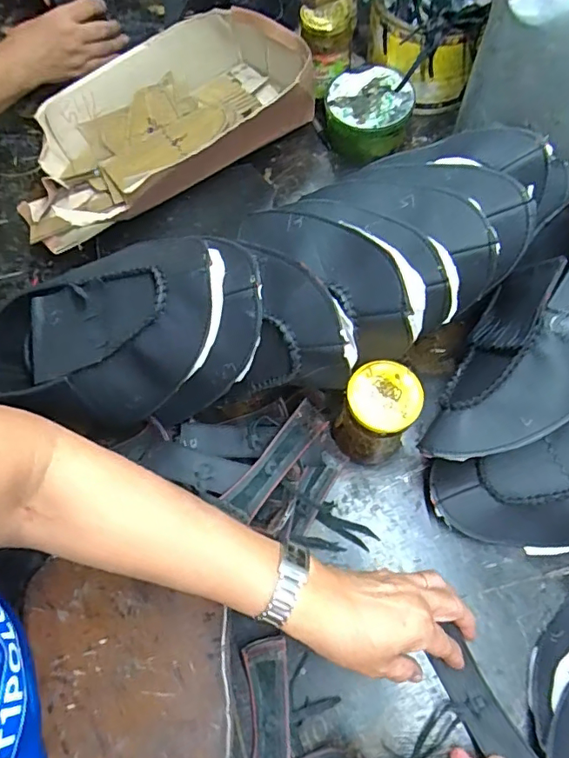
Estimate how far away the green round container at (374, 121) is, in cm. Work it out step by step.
Opposite edges: (368, 66), (368, 162)
Actual size ≈ 11.3 cm
Size in pixels = 162 - 66 = 96 px
Focal length ≈ 510 px
Depth = focal length * actual size / size in pixels = 510 * 11.3 / 96 = 60.0 cm
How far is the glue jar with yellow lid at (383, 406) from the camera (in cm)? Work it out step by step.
Opposite edges: (406, 365), (347, 456)
Actual size ≈ 9.5 cm
Size in pixels = sqrt((406 - 347)^2 + (456 - 365)^2) = 108 px
Depth = focal length * actual size / size in pixels = 510 * 9.5 / 108 = 44.9 cm
